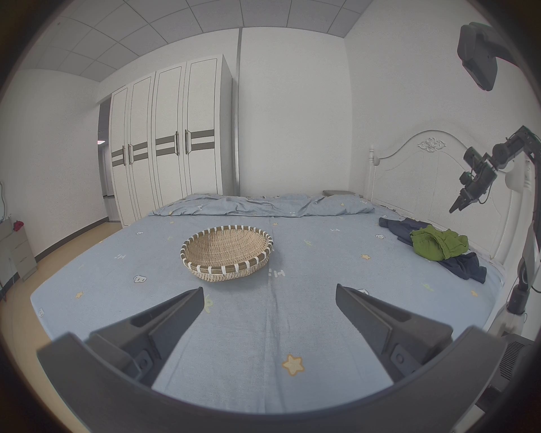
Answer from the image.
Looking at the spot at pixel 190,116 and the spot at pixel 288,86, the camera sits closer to the spot at pixel 190,116.
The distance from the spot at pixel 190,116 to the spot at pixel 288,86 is 126.8 cm.
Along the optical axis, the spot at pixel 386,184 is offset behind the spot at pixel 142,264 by 71.8 cm.
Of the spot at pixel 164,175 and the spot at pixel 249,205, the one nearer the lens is the spot at pixel 249,205.
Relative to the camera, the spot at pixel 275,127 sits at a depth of 166.3 cm.
